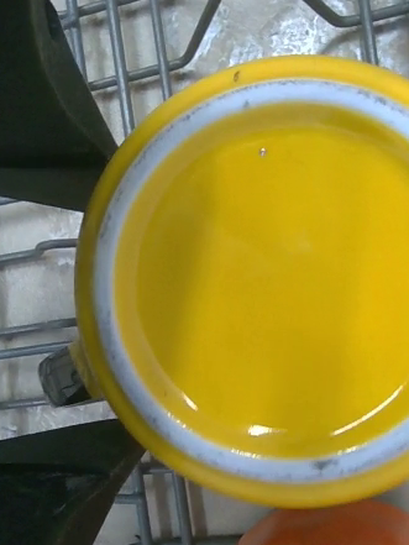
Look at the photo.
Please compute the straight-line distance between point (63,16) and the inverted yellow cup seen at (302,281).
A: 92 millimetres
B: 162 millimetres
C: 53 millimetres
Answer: B
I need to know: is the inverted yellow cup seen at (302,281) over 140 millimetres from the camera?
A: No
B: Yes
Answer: A
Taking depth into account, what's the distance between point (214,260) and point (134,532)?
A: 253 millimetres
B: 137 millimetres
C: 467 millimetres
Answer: B
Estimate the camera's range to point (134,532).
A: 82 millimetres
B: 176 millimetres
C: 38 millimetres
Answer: B
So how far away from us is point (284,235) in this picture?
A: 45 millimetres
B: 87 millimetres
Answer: B
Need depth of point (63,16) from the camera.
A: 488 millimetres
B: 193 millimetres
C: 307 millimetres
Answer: B
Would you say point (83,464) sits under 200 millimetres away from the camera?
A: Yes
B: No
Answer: A
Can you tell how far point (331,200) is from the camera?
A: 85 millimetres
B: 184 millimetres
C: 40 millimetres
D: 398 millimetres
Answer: A
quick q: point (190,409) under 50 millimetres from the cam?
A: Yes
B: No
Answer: B
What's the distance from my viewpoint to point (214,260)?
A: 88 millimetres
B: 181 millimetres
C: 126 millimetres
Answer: A
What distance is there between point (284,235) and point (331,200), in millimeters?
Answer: 10 millimetres
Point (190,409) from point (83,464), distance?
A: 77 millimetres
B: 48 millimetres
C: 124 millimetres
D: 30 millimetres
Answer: D
